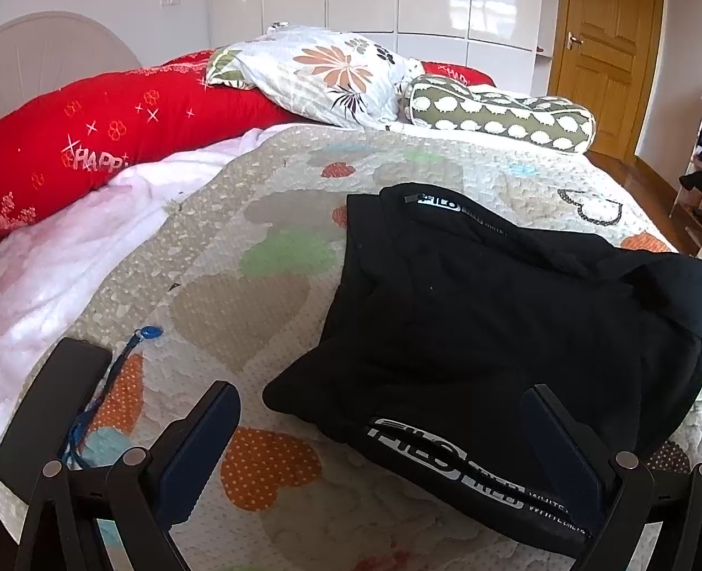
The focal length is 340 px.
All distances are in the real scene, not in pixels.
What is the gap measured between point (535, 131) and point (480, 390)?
0.621 meters

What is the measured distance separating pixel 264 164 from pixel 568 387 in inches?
19.37

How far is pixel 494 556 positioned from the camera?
0.411ft

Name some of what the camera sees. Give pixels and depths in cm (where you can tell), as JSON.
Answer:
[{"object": "black pants", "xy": [494, 332], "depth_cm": 22.1}, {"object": "heart-patterned quilt", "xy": [252, 321], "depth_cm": 26.4}, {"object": "floral pillow", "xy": [323, 72], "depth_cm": 59.6}, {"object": "blue cord", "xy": [113, 369]}, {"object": "long red pillow", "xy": [92, 149]}]

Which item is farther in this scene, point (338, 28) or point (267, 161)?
point (338, 28)

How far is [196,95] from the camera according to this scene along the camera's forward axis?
56.1cm

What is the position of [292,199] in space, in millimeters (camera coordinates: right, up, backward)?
(-74, 108, -414)

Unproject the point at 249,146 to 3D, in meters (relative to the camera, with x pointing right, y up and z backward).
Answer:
(-0.195, 0.261, -0.587)

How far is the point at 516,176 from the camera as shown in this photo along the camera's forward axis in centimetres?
43.8

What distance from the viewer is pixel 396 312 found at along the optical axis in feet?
0.785

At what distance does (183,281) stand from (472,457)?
292 millimetres

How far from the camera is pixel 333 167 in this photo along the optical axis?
18.76 inches

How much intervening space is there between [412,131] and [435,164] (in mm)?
196

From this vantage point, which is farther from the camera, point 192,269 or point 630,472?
point 192,269

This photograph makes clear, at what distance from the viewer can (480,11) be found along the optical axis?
140.4cm

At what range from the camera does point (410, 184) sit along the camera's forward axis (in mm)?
349

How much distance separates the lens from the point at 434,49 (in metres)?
1.641

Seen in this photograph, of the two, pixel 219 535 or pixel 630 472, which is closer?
pixel 630 472
